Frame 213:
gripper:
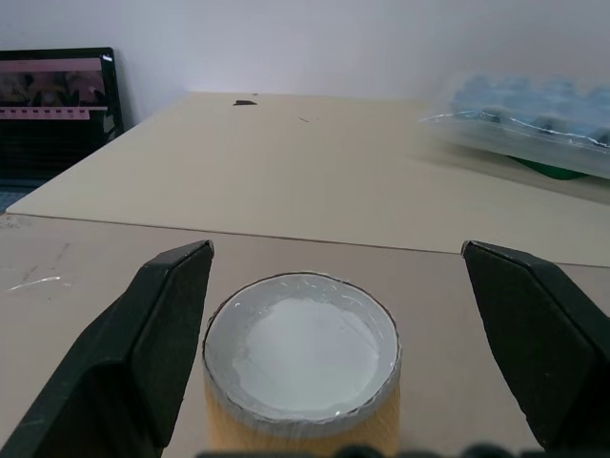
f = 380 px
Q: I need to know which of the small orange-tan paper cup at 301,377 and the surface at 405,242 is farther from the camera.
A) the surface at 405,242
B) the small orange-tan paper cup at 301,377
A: A
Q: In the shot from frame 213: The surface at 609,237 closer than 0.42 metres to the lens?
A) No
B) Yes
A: B
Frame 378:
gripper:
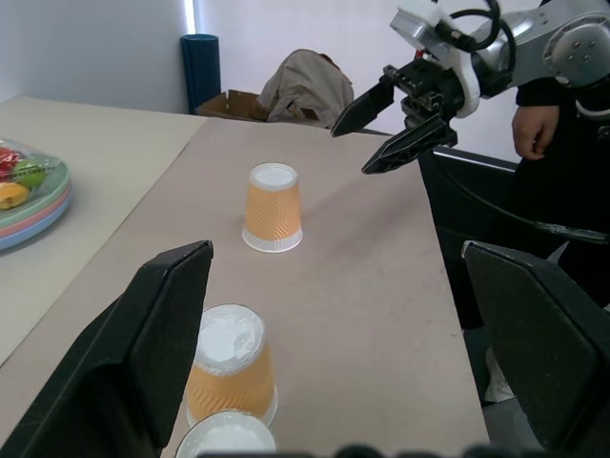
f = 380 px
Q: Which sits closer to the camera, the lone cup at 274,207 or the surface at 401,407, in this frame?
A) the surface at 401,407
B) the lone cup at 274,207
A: A
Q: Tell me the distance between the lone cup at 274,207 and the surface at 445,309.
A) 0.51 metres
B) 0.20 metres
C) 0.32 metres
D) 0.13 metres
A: B
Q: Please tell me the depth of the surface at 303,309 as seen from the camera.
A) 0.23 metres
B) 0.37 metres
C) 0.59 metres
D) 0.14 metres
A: B
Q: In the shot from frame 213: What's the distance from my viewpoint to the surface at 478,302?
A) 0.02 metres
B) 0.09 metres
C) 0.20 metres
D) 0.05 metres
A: B
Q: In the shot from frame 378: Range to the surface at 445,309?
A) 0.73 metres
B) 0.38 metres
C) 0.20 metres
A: B
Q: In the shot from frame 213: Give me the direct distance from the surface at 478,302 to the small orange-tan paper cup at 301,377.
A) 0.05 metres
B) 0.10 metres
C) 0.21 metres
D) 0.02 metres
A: A
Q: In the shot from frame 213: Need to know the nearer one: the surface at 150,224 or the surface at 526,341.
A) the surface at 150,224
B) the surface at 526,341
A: B
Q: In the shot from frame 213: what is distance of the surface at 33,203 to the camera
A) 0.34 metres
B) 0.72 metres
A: A
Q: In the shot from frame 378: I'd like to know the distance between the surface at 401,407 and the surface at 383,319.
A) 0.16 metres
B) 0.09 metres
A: B
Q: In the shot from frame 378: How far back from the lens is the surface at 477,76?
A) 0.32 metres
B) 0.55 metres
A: A
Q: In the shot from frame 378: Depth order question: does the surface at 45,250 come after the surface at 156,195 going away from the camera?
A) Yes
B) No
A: B
